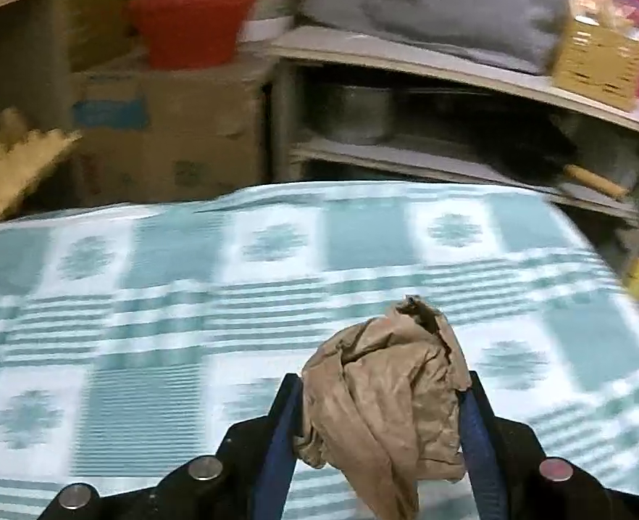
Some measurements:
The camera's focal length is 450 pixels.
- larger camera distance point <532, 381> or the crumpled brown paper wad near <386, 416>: point <532, 381>
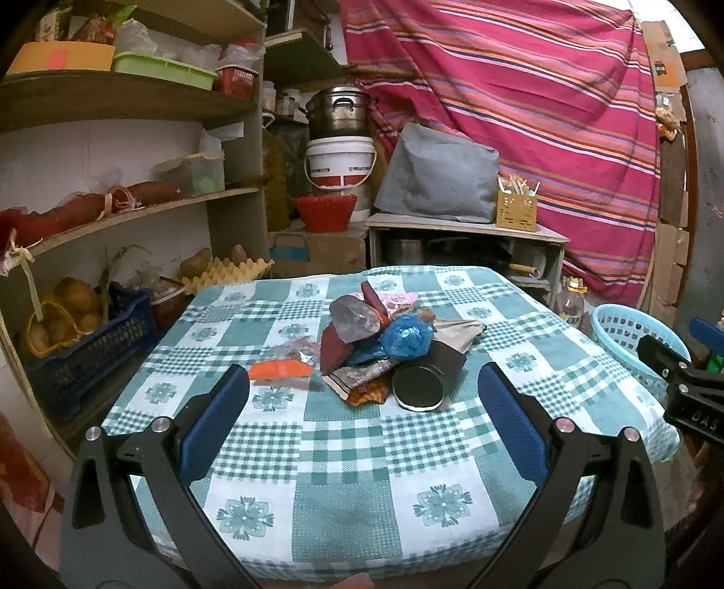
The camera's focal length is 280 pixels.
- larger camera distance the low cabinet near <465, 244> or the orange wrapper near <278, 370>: the low cabinet
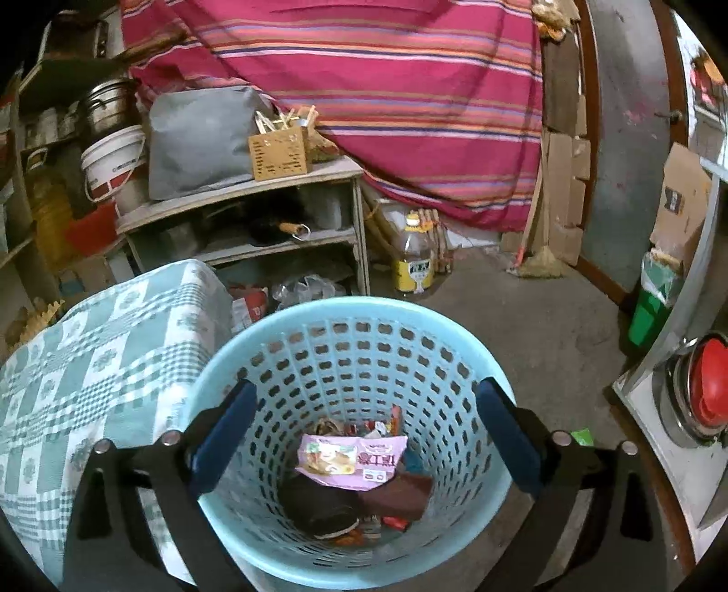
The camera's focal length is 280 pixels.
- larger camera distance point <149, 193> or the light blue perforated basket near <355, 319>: point <149, 193>
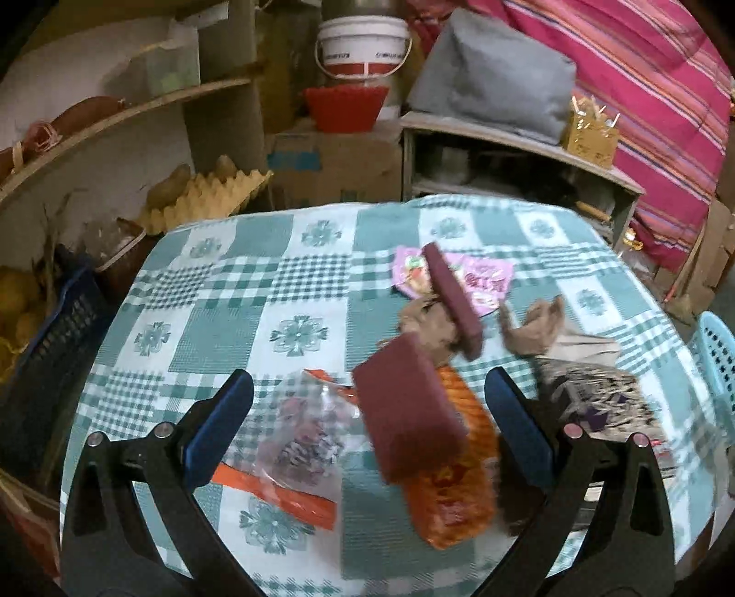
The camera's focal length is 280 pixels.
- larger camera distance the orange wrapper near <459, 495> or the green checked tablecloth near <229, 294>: the green checked tablecloth
